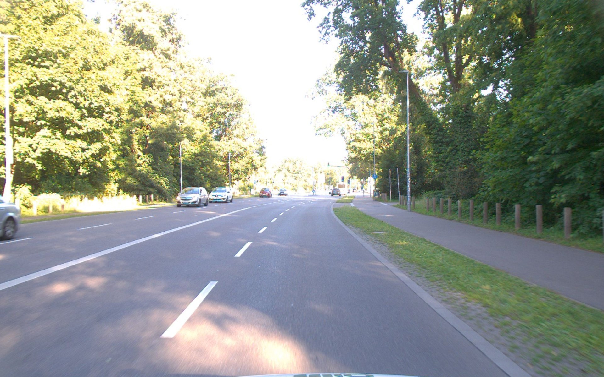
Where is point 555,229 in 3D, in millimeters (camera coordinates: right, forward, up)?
(7075, 14460, -1197)

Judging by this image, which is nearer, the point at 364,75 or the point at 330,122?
the point at 364,75

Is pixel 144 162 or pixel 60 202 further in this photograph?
pixel 144 162

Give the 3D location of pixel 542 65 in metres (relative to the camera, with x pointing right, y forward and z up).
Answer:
(7.53, 16.26, 3.66)

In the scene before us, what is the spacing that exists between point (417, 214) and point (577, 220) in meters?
14.5

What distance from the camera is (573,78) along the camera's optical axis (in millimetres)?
13057

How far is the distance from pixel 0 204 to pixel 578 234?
15.5 meters

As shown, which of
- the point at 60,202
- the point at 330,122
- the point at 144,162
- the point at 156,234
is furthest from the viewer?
the point at 330,122

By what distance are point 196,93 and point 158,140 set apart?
19146mm

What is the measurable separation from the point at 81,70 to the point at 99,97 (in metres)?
2.68

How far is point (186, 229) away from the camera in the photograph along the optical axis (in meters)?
18.0

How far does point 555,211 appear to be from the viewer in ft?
57.2

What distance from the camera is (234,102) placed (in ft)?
246

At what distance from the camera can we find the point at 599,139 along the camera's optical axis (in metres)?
15.0

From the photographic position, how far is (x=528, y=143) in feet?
56.2

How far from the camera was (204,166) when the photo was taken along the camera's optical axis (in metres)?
75.7

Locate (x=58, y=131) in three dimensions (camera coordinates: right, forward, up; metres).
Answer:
(-13.85, 28.28, 2.85)

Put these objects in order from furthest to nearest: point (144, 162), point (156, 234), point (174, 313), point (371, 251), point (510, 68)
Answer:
1. point (144, 162)
2. point (510, 68)
3. point (156, 234)
4. point (371, 251)
5. point (174, 313)

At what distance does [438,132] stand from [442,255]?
79.3ft

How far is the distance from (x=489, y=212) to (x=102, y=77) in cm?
2171

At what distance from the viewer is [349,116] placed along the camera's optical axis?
78.7 metres

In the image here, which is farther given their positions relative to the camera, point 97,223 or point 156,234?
point 97,223

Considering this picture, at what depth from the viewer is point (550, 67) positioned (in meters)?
14.7
